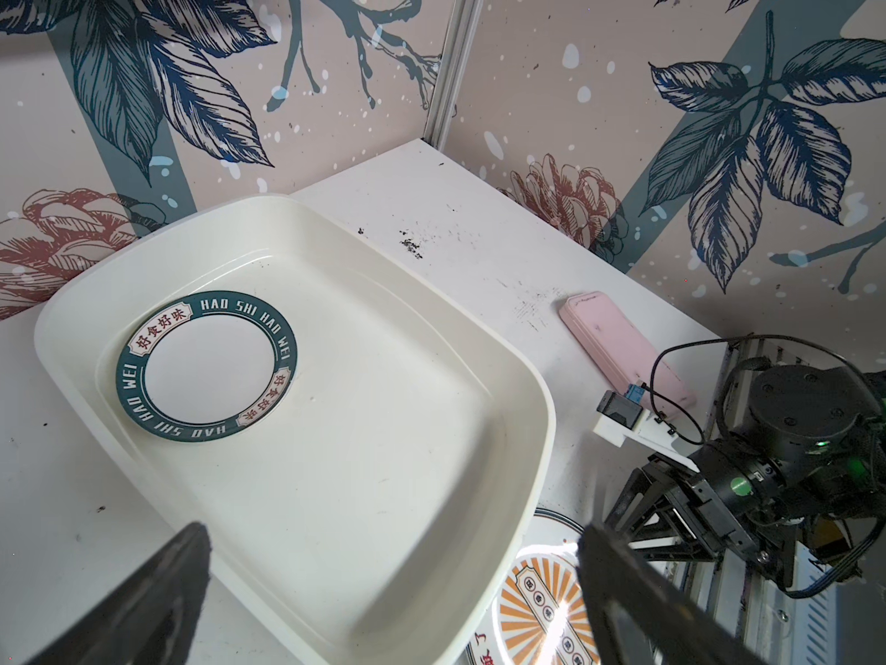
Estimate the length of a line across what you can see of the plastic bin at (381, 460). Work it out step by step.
True size: about 46.8 cm
Edge pixels: (150, 236), (493, 594)
Size in pixels = sqrt((493 - 150)^2 + (594 - 236)^2) = 496 px
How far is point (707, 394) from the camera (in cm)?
56.0
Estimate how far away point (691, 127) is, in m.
0.575
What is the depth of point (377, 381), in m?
0.464
